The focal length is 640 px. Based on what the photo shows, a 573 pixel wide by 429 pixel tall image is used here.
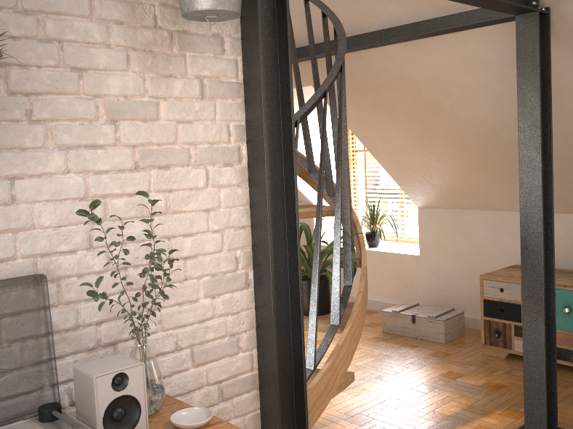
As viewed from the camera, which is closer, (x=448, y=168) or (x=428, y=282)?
(x=448, y=168)

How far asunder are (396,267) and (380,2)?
3116 millimetres

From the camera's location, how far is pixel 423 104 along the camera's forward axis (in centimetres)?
467

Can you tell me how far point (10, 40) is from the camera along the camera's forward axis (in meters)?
1.67

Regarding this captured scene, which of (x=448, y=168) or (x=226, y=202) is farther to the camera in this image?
(x=448, y=168)

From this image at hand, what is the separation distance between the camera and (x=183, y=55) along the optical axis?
2.01 meters

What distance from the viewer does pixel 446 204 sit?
581 cm

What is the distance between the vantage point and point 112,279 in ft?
6.18

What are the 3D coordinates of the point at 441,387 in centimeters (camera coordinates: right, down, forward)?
(107, 120, 443)

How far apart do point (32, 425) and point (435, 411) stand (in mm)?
2959

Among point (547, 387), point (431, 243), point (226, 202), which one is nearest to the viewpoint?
point (226, 202)

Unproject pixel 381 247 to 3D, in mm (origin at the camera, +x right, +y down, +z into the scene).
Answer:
(1004, 352, 6761)

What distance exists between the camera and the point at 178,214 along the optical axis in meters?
2.03

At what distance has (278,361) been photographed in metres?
2.27

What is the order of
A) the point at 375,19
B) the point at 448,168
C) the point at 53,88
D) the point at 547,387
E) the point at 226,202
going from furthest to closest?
1. the point at 448,168
2. the point at 375,19
3. the point at 547,387
4. the point at 226,202
5. the point at 53,88

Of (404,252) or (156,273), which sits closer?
(156,273)

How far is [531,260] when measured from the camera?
348 cm

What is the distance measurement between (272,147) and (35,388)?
3.40ft

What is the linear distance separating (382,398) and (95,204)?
124 inches

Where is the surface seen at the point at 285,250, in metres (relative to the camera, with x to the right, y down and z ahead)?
(0.00, 0.12, 2.27)

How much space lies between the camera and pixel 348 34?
4.37 metres

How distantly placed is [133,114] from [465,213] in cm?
437

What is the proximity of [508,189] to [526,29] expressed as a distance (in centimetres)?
199
